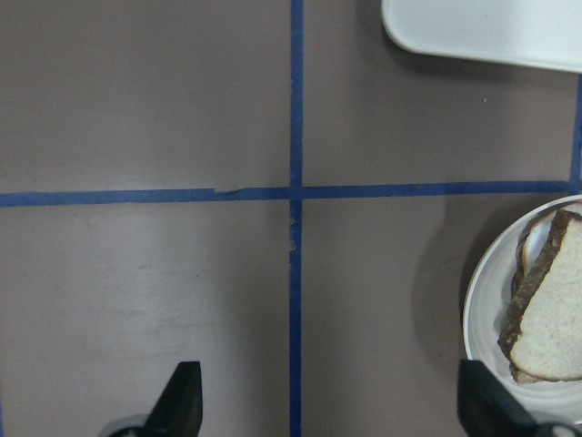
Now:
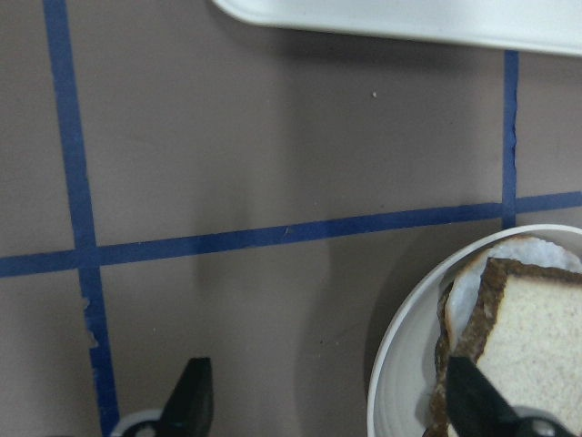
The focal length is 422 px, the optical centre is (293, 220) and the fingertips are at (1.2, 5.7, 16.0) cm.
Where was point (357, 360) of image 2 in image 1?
[455, 281]
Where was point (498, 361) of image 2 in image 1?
[559, 280]
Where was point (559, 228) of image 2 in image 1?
out of view
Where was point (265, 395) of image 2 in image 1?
[391, 298]
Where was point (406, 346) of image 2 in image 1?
[492, 275]
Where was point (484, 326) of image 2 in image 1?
[551, 253]
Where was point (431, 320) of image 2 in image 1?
[510, 259]
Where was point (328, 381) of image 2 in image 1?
[435, 294]
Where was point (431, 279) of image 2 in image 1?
[514, 226]
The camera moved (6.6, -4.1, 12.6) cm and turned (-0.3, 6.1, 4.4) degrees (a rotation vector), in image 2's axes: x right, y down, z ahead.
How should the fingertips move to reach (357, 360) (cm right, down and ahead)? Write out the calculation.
Same point in image 1: (455, 281)
Lens distortion: small
With the camera's turn undone = (455, 281) rotated by (0.3, -6.1, -4.4) degrees = (409, 266)
Shift in y = 266 - 360 = -94 px
Pixels from centre = 266 - 220 = 46 px
Depth = (focal length * move down - pixels from centre * move ahead) / shift = (422 * (-4.1) - 46 * 12.6) / (-94) = (-1730.2 - 579.6) / (-94) = -2309.8 / (-94) = 24.6 cm
Right of the camera = (x - centre x) * depth / focal length = (357 - 293) * 24.6 / 422 = 3.7 cm
Down from the camera = (y - centre y) * depth / focal length = (360 - 220) * 24.6 / 422 = 8.2 cm
Offset = (right, down, depth) - fingertips = (3.7, 8.2, 24.6) - (1.2, 5.7, 16.0) = (2.5, 2.5, 8.6) cm
Would closing now pinch that exact spot? no
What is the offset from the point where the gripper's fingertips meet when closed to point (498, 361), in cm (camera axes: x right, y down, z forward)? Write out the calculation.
Same point in image 1: (559, 280)
Lens distortion: small
With the camera's turn undone = (559, 280) rotated by (0.3, -6.1, -4.4) degrees = (503, 257)
Shift in y = 257 - 361 = -104 px
Pixels from centre = 257 - 220 = 37 px
Depth = (focal length * move down - pixels from centre * move ahead) / shift = (422 * (-4.1) - 37 * 12.6) / (-104) = (-1730.2 - 466.2) / (-104) = -2196.4 / (-104) = 21.1 cm
Right of the camera = (x - centre x) * depth / focal length = (498 - 293) * 21.1 / 422 = 10.2 cm
Down from the camera = (y - centre y) * depth / focal length = (361 - 220) * 21.1 / 422 = 7.1 cm
Offset = (right, down, depth) - fingertips = (10.2, 7.1, 21.1) - (1.2, 5.7, 16.0) = (9.0, 1.4, 5.1) cm
Would closing now pinch that exact spot? no
